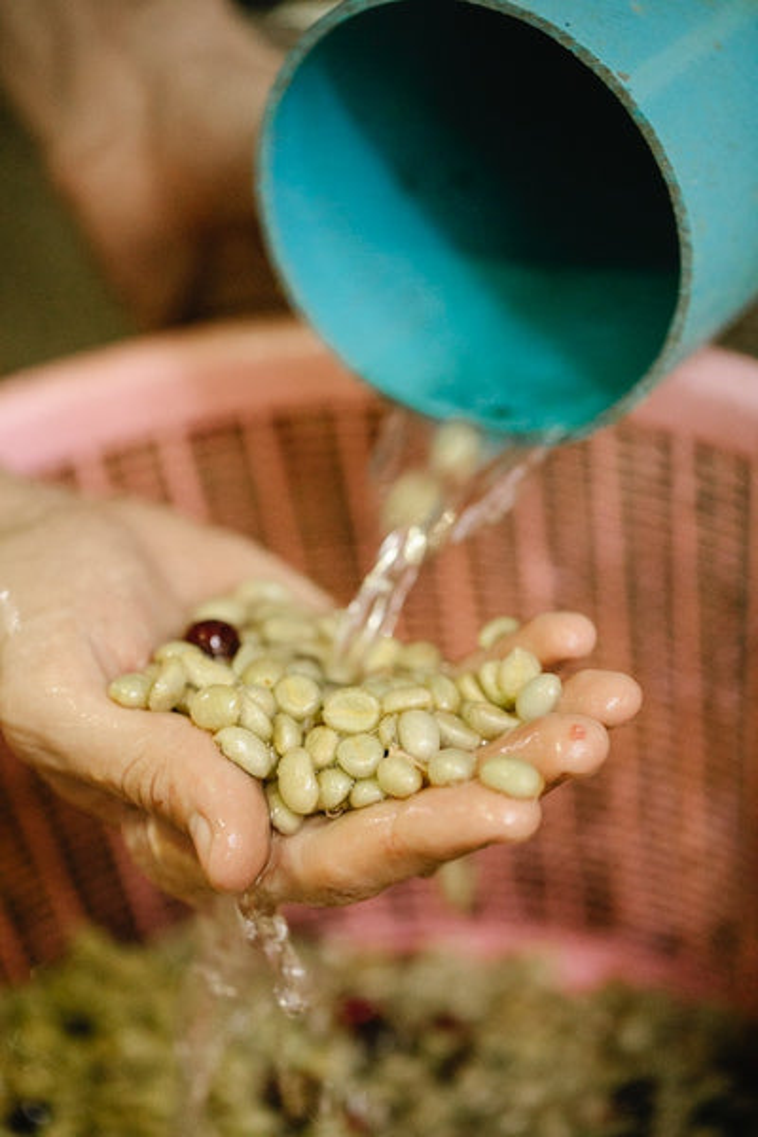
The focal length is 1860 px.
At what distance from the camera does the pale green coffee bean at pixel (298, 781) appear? 350 mm
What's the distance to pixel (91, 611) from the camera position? 389 mm
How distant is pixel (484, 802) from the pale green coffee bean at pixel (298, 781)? 43 mm
